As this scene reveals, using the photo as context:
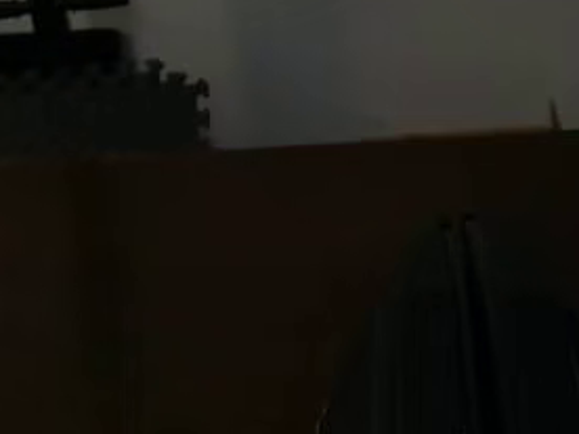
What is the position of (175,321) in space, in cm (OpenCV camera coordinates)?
(-5.5, 5.1, 44.0)

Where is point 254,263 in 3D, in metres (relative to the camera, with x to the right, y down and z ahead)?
(-0.018, 0.025, 0.482)

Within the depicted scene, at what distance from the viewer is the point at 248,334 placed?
1.397 ft

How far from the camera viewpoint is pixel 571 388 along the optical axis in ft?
0.25

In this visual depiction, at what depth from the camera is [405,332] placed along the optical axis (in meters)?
0.09

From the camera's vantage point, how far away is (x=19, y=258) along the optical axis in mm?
505

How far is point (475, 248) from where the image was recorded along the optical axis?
95 millimetres

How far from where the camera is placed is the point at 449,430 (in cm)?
7.5

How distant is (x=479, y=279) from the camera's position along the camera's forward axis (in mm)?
89

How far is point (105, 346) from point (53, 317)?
4.2 cm

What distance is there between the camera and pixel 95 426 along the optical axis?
14.93 inches

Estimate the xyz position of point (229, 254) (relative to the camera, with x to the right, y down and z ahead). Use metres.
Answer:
(-0.032, 0.021, 0.491)

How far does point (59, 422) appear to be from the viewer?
38.4 centimetres
